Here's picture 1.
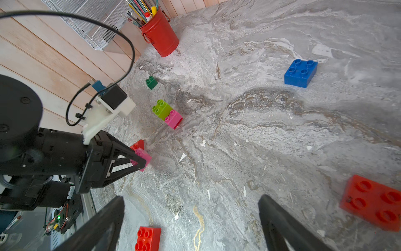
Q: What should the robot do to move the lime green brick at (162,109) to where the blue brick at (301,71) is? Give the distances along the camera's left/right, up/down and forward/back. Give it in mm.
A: 230 right, then 45 up, then 81 back
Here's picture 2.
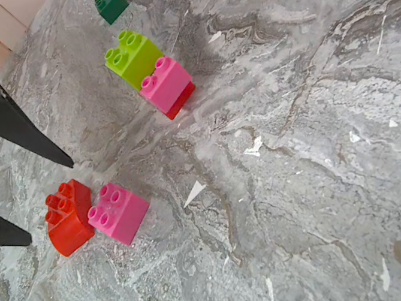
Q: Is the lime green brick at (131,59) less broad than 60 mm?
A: yes
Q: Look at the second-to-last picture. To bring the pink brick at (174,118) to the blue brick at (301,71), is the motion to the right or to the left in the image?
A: right
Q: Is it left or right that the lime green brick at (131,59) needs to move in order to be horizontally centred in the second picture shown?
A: right
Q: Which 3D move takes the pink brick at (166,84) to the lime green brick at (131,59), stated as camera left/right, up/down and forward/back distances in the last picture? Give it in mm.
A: 26 left, then 16 up, then 3 back
